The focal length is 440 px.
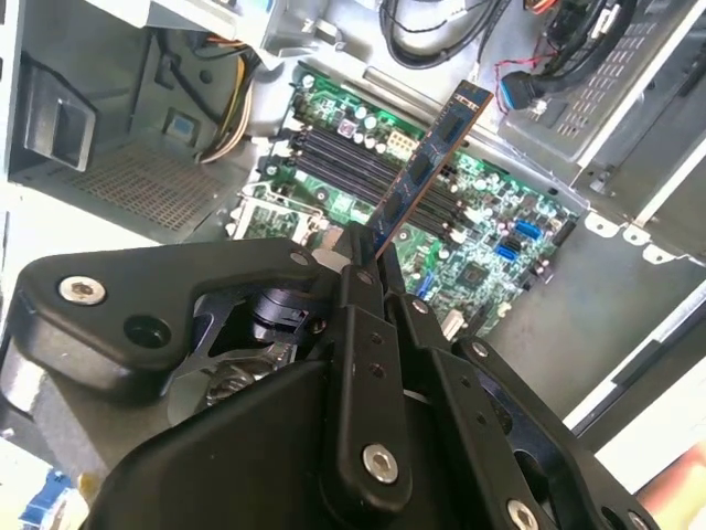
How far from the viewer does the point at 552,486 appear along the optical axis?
0.087 m

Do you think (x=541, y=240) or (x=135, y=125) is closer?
(x=135, y=125)

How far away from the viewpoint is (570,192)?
0.212 metres

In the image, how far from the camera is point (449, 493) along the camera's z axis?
71 millimetres

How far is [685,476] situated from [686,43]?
0.722 meters

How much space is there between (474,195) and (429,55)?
0.358 feet

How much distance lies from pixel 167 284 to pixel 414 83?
290mm

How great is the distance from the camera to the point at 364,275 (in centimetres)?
12.5

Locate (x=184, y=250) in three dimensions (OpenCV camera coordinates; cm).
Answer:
(-3.5, -0.3, 9.1)

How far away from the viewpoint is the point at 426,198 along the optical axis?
0.341m

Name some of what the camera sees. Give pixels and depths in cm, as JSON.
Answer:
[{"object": "ram", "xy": [432, 165], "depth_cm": 13.9}, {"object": "green motherboard", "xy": [485, 221], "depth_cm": 35.3}]

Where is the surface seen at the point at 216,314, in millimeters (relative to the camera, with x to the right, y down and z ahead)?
(-29, 11, 92)

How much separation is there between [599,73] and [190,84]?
272 mm

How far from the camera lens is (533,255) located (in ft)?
1.195

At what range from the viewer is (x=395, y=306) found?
0.405ft

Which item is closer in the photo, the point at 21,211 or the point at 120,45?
the point at 21,211

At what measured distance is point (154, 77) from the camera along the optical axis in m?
0.323

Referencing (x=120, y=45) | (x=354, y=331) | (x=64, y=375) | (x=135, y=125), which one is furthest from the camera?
(x=135, y=125)
